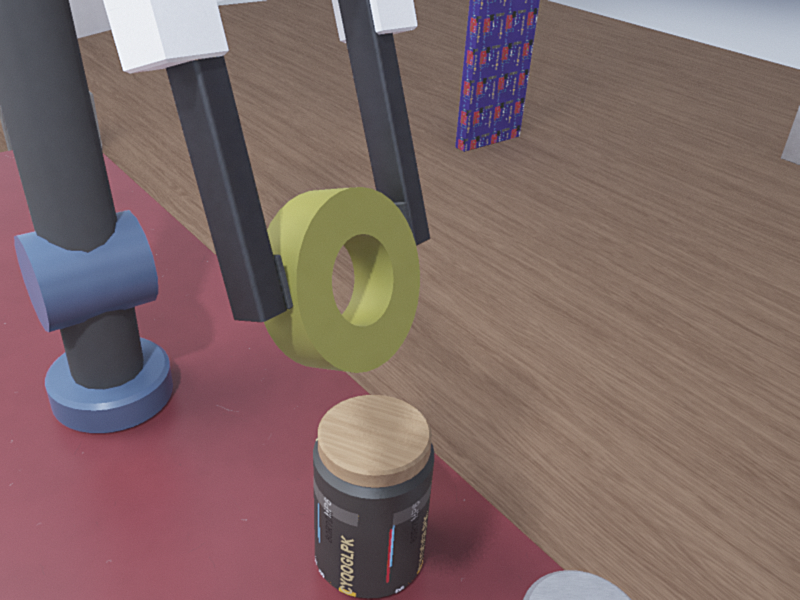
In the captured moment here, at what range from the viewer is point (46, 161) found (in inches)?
22.06

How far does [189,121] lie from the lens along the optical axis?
214 mm

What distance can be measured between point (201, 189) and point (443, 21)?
15.829ft

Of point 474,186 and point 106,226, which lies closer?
point 106,226

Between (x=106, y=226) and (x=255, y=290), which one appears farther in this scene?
(x=106, y=226)

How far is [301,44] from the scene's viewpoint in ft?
13.441

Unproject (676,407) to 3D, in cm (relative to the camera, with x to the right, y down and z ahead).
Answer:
(63.7, 24.8, 171.8)

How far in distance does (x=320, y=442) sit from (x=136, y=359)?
0.873 ft

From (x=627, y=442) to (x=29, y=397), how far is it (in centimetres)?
125.7

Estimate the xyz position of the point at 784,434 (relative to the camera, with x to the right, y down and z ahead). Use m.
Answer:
(0.856, 0.300, 1.660)

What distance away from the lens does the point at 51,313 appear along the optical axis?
0.590 meters

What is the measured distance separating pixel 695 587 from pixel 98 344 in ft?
3.717

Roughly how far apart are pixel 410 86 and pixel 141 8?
3.524 m

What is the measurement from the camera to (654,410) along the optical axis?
5.593 ft

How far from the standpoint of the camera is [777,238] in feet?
8.055

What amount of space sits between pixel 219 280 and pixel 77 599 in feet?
1.412

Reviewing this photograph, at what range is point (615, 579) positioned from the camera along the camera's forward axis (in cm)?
132.0

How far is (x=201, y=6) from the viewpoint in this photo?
0.201 m

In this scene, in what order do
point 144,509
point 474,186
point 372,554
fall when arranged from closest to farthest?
point 372,554 → point 144,509 → point 474,186

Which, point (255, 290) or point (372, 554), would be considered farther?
point (372, 554)

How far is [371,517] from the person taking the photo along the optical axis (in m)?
0.490

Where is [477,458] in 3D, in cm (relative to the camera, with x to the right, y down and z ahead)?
(16.1, 32.9, 154.9)

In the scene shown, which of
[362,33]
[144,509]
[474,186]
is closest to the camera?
[362,33]
